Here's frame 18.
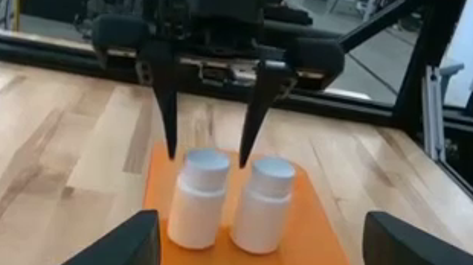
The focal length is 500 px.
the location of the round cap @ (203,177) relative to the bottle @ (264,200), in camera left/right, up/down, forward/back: 4.7 centimetres to the left, 1.9 centimetres up and 2.1 centimetres back
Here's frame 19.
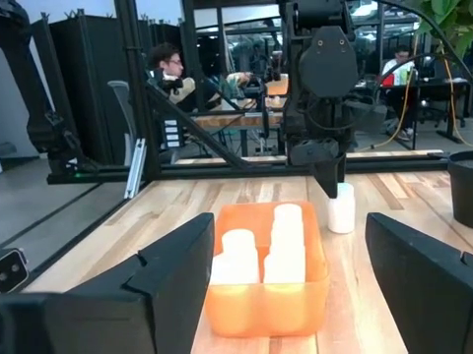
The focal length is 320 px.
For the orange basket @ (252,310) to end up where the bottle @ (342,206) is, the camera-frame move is 12.6 centimetres to the right, 7.4 centimetres up and 20.0 centimetres forward.
